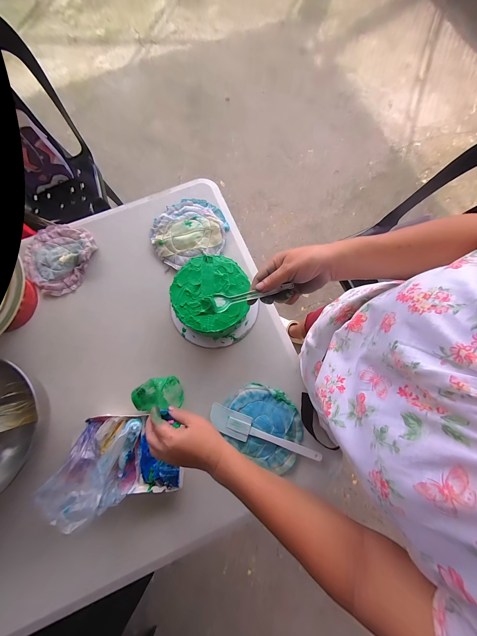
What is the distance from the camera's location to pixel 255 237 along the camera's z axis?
51.47 inches

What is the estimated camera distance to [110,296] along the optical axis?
1.652ft

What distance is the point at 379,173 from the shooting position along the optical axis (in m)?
1.373

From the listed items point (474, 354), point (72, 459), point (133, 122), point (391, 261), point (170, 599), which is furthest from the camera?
point (133, 122)

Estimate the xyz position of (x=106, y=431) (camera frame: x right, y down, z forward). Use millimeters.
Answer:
(-230, 196, 374)

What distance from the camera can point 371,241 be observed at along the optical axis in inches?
10.99

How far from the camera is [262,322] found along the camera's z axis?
480mm

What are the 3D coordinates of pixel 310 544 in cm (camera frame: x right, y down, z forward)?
(7.9, 24.9, 23.7)

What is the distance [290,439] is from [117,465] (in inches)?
13.15

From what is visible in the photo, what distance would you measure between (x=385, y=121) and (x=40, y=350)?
224.5cm

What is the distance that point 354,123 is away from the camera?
4.857 ft

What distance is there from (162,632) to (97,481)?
4.070 feet

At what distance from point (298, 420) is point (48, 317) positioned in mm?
587

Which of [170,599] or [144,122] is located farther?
[144,122]

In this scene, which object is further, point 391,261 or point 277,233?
point 277,233

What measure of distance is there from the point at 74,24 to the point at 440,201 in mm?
2897

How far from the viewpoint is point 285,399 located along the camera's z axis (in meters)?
0.448

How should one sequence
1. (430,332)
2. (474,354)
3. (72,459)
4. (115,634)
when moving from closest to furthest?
(474,354) → (430,332) → (72,459) → (115,634)

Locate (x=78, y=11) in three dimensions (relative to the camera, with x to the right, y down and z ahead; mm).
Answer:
(-1166, -2231, 1572)

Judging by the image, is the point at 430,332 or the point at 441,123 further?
the point at 441,123

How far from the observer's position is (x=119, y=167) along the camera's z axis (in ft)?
4.621

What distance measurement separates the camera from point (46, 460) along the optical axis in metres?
0.393

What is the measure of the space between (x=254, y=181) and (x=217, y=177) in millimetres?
271
